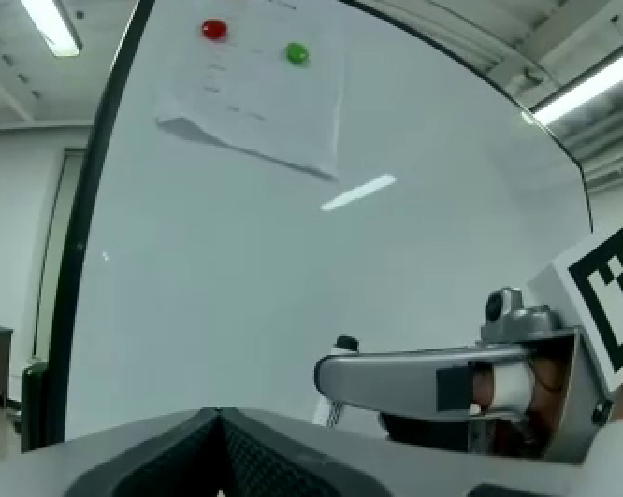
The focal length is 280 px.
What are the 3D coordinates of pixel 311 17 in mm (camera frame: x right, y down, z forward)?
(22, -328, 359)

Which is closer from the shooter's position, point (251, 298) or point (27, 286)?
point (251, 298)

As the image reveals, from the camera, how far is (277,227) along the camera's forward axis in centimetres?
27.4

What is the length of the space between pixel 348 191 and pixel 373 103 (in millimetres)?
141

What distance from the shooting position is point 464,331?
37.7 centimetres

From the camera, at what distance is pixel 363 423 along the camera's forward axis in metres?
0.286

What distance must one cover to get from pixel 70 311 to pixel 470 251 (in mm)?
484

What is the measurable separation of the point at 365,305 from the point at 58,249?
2668mm

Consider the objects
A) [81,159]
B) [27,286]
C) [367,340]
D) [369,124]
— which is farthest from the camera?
[81,159]

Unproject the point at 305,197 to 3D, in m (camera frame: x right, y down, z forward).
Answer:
(-0.005, -0.053, 0.294)

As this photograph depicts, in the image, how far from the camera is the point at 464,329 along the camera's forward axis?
0.378 metres

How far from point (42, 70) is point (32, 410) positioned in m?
2.696

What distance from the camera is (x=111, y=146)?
0.699 ft

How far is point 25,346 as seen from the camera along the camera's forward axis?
1.505 meters

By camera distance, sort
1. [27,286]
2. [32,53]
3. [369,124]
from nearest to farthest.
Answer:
1. [369,124]
2. [32,53]
3. [27,286]

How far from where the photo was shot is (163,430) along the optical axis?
7.2 cm

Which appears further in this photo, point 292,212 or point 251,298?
point 292,212

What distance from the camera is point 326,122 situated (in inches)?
12.81

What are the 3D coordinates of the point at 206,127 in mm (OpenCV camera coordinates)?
(-97, -123, 258)

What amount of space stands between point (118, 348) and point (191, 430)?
16.9 cm

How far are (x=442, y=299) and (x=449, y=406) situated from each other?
263mm

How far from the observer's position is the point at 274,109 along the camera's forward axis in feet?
0.975

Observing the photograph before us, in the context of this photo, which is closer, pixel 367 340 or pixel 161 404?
pixel 161 404
